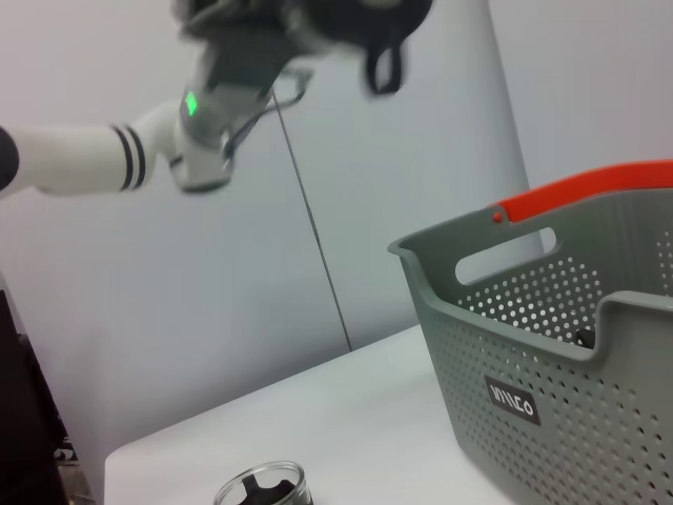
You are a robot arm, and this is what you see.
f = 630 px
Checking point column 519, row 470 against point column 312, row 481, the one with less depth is point column 519, row 470.
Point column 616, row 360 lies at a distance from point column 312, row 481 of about 370 mm.
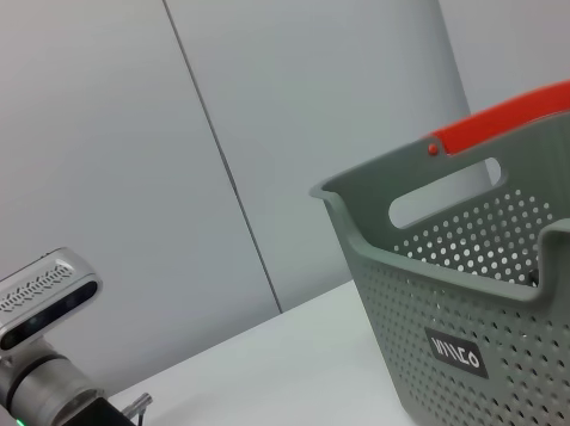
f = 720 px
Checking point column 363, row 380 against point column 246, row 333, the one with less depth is point column 363, row 380.
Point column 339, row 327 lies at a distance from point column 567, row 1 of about 401 mm.
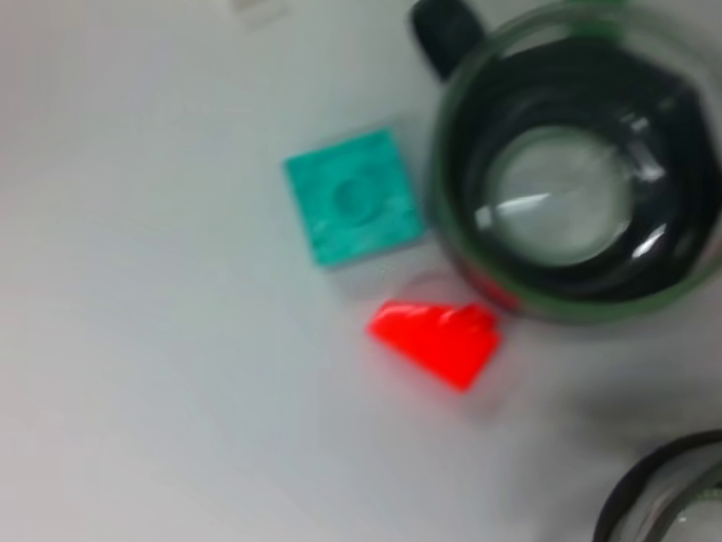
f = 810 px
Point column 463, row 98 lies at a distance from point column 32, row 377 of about 147 mm.
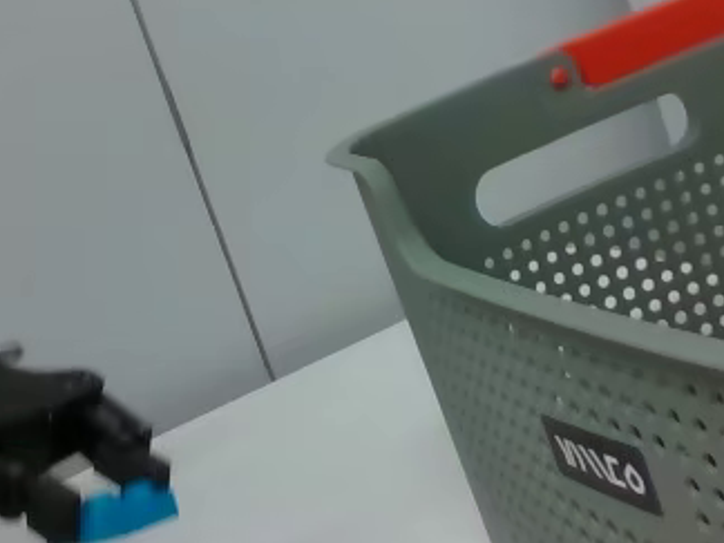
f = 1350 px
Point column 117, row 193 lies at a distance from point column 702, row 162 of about 412 mm.
